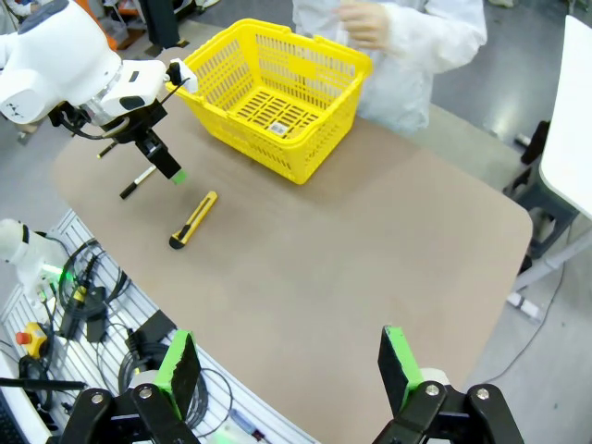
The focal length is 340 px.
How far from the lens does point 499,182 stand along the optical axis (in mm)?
1478

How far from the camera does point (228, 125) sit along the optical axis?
0.563m

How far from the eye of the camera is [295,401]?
533mm

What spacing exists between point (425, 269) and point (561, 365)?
1348 mm

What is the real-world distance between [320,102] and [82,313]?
2.395ft

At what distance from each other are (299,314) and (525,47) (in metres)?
2.523

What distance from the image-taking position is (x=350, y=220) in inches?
24.98

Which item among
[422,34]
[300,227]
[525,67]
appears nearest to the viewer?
[422,34]

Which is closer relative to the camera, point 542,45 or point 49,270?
point 49,270

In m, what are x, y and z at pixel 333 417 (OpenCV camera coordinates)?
(0.074, 0.311, 0.508)

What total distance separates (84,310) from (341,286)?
59.0 centimetres

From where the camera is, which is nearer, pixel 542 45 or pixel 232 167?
pixel 232 167

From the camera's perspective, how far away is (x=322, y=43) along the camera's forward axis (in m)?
0.557

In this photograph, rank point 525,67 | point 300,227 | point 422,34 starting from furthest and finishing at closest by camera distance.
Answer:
point 525,67 > point 300,227 > point 422,34

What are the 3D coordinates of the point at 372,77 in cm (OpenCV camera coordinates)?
(17.6, -33.0, 65.0)

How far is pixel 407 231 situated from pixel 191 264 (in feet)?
1.453

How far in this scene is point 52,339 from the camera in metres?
0.681

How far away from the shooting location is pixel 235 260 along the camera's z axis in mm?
675

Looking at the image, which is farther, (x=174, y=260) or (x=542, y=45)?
(x=542, y=45)

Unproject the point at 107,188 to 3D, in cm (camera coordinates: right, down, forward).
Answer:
(-46.8, -11.5, 78.0)

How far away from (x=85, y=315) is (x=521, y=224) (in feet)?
3.093

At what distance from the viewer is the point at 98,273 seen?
753mm

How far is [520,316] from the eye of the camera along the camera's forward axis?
1.299m
